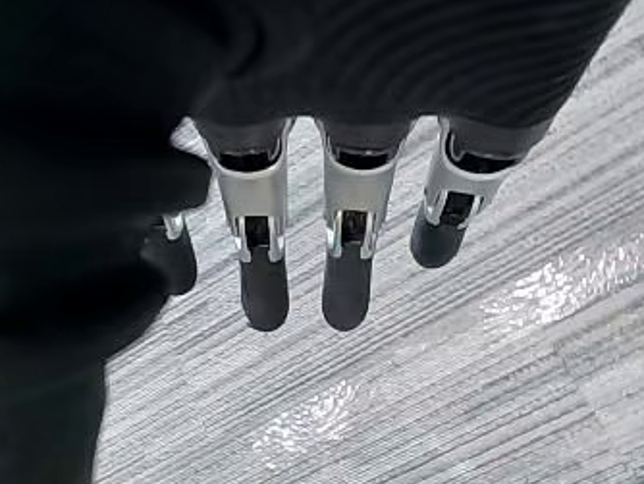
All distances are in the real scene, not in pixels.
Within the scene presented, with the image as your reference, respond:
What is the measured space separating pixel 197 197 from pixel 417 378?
52.2 centimetres

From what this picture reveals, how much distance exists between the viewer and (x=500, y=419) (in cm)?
51.8

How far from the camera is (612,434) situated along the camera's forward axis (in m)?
0.48

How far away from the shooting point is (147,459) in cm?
63.1

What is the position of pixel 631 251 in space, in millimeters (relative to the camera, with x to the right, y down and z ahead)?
(275, 10, 528)

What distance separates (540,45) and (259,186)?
8.3 centimetres

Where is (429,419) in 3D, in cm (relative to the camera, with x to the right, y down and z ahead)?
(10.3, 16.9, 53.9)

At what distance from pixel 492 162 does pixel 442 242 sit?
42mm

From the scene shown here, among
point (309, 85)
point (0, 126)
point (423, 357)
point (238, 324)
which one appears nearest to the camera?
point (0, 126)

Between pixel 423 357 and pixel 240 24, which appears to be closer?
pixel 240 24

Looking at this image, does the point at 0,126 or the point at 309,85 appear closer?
the point at 0,126

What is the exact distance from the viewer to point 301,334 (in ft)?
2.01

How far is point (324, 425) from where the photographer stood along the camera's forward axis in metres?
0.57

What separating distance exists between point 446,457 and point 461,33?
51.9cm

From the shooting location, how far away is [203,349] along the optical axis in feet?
2.13

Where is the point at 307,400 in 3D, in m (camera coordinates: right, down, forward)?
(-0.015, 0.164, 0.587)

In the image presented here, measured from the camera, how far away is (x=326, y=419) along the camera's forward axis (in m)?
0.57

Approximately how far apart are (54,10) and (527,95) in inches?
2.29

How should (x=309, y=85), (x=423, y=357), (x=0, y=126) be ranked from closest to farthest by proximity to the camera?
1. (x=0, y=126)
2. (x=309, y=85)
3. (x=423, y=357)

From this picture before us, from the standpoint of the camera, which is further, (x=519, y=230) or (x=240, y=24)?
(x=519, y=230)

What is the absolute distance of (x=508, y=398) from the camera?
521 mm

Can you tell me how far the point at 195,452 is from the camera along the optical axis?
61.2 centimetres

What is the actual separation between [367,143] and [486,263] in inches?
18.68
